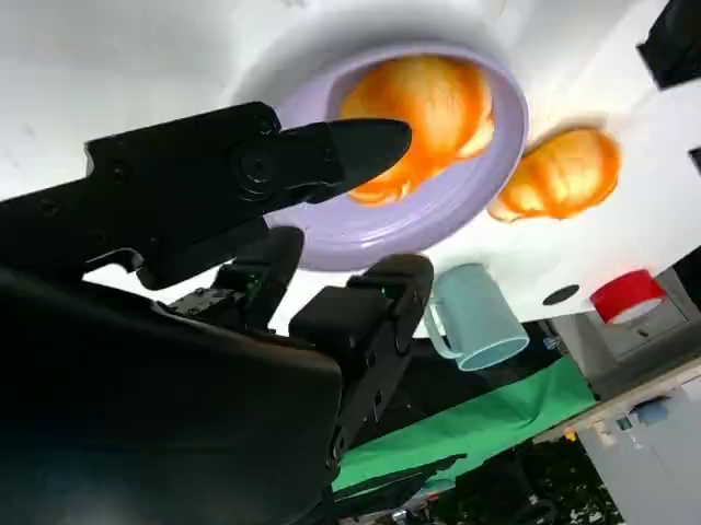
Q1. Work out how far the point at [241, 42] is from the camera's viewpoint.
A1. Depth: 0.200 m.

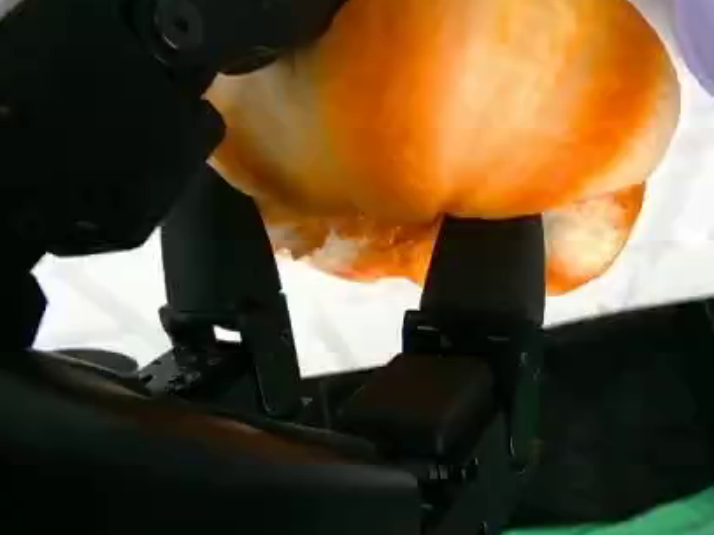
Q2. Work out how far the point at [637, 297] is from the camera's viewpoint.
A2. Depth: 0.372 m.

